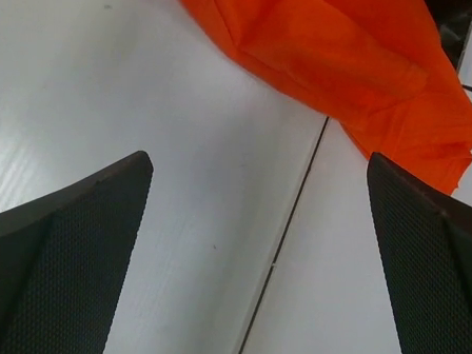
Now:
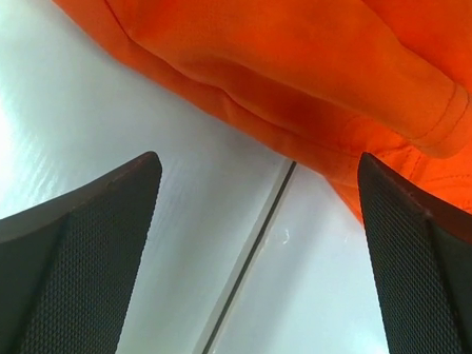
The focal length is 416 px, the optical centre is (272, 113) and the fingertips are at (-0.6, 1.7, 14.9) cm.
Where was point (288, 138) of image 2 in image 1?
[323, 99]
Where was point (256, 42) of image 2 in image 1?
[304, 44]
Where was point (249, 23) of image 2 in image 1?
[299, 35]
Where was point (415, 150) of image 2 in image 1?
[397, 108]
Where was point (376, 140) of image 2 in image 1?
[373, 102]
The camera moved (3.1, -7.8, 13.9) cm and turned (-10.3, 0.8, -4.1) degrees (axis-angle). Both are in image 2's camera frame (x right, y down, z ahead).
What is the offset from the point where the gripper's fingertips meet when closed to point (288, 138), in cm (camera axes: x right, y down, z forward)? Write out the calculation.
Match in image 1: (323, 99)
Lens distortion: small
Corrected for the turn = (323, 99) rotated by (10.3, -0.8, 4.1) degrees = (322, 27)
Shift in y = 27 - 138 = -111 px
Pixels from centre = 27 - 113 = -86 px
Depth = (focal length * move down - pixels from centre * move ahead) / shift = (416 * (-7.8) - (-86) * 13.9) / (-111) = (-3244.8 - (-1195.4)) / (-111) = -2049.4 / (-111) = 18.5 cm
Right of the camera = (x - centre x) * depth / focal length = (288 - 272) * 18.5 / 416 = 0.7 cm
Down from the camera = (y - centre y) * depth / focal length = (138 - 113) * 18.5 / 416 = 1.1 cm
Offset = (right, down, depth) - fingertips = (0.7, 1.1, 18.5) - (-0.6, 1.7, 14.9) = (1.3, -0.6, 3.6) cm
Between the fingers? no
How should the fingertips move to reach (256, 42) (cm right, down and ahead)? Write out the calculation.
Match in image 1: (304, 44)
Lens distortion: small
Corrected for the turn = (304, 44) rotated by (10.3, -0.8, 4.1) degrees = (307, -33)
Shift in y = -33 - 42 = -75 px
Pixels from centre = -33 - 113 = -146 px
Depth = (focal length * move down - pixels from centre * move ahead) / shift = (416 * (-7.8) - (-146) * 13.9) / (-75) = (-3244.8 - (-2029.4)) / (-75) = -1215.4 / (-75) = 16.2 cm
Right of the camera = (x - centre x) * depth / focal length = (256 - 272) * 16.2 / 416 = -0.6 cm
Down from the camera = (y - centre y) * depth / focal length = (42 - 113) * 16.2 / 416 = -2.8 cm
Offset = (right, down, depth) - fingertips = (-0.6, -2.8, 16.2) - (-0.6, 1.7, 14.9) = (0.0, -4.5, 1.3) cm
Between the fingers? no
